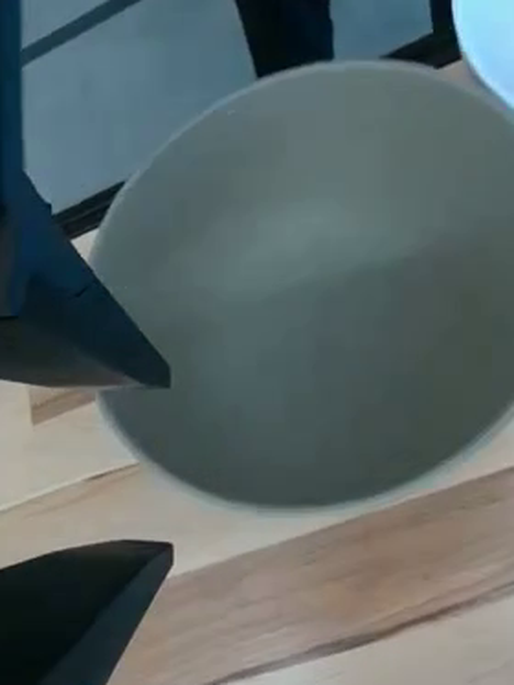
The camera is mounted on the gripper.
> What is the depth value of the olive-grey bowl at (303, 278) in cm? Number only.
24.6
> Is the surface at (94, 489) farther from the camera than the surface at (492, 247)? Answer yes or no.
Yes
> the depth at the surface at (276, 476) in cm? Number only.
17.9
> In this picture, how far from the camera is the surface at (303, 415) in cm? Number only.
21.1
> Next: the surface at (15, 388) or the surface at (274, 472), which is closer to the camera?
surface at (274, 472)
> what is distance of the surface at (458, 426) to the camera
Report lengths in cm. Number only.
16.0
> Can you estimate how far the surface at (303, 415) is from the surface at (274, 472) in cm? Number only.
3.4
